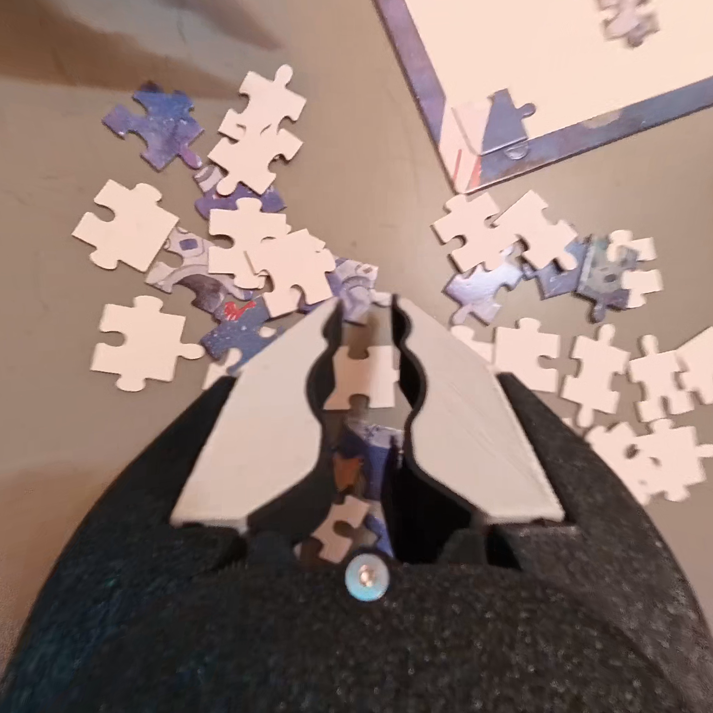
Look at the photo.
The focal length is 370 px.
Q1. Give me the range from the camera to point (129, 525).
A1. around 6.5cm

Q2. I want to know how far point (288, 139) is from point (676, 239).
A2. around 19.9cm

Q3. Please compare point (676, 239) and point (56, 522) and say which is nearer to the camera.
A3. point (56, 522)

Q4. Does point (288, 139) sit beyond the 7cm mark from the camera?
A4. yes

